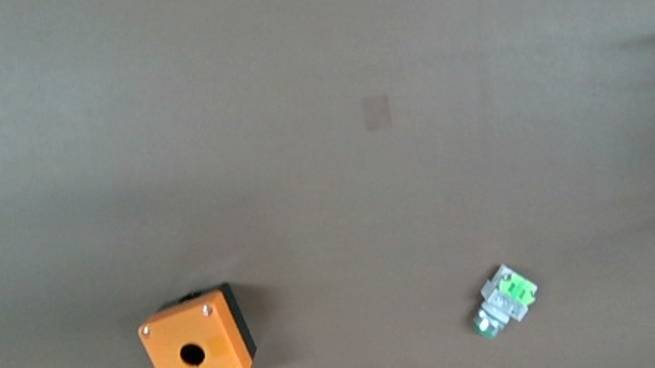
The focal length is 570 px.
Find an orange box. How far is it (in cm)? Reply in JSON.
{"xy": [198, 343], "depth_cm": 49.0}
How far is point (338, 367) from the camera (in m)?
0.56
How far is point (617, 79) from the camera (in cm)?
50.2
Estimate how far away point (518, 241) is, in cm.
53.3
